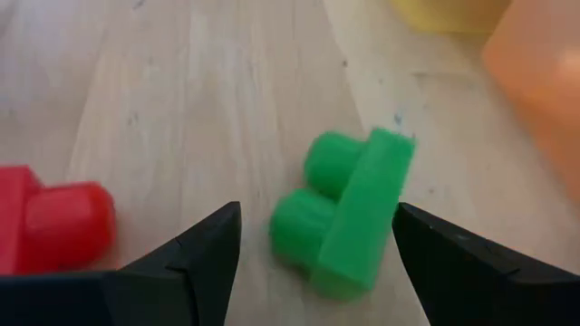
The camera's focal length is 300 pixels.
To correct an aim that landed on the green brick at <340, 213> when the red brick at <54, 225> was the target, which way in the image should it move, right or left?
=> left
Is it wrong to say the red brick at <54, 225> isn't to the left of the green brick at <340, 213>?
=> yes
